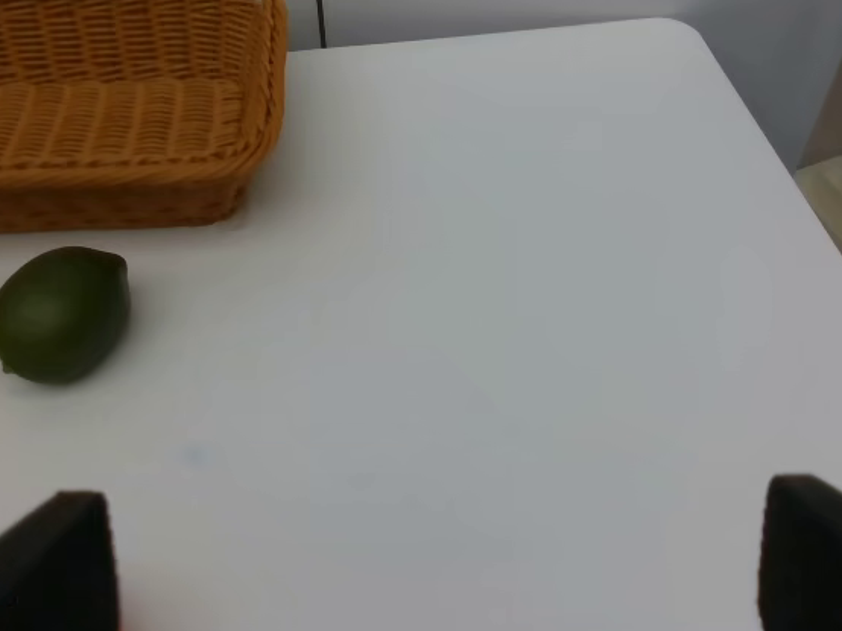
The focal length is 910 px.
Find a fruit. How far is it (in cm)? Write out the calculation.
Position in the image: (61, 310)
Opposite edges: (59, 250), (59, 382)
Apparent size = 382 - 250 = 132 px
Real size ≈ 6.8 cm
Distance from the camera = focal length × real size / apparent size = 910 × 6.8 / 132 = 46.9 cm
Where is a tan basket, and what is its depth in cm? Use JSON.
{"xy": [84, 108], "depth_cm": 62.7}
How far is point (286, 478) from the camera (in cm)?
42.9
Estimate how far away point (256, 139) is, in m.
0.50
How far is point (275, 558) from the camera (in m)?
0.40
